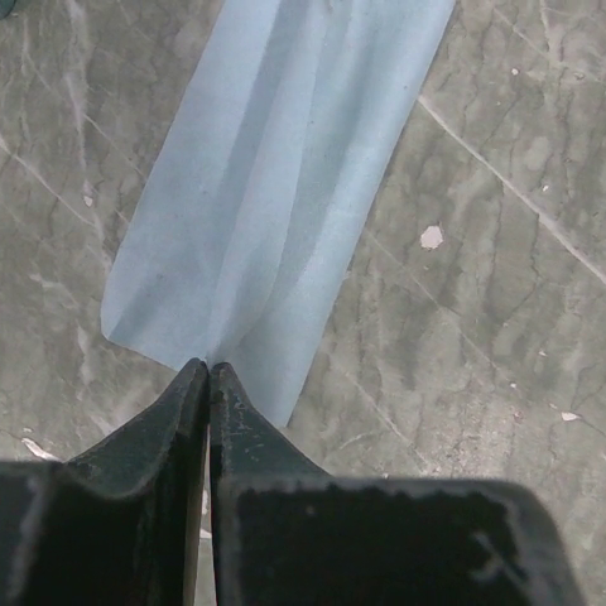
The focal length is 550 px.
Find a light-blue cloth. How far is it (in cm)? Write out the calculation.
Pixel: (235, 253)
Endpoints: (168, 135), (367, 213)
Apparent size = sqrt((367 - 168)**2 + (213 - 135)**2) = 214 px
True size ~ 6.8 cm
Depth = focal length * true size / apparent size = 550 * 6.8 / 214 = 17.5 cm
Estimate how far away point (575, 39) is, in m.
0.161
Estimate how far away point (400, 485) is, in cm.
3.4
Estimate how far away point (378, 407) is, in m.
0.172
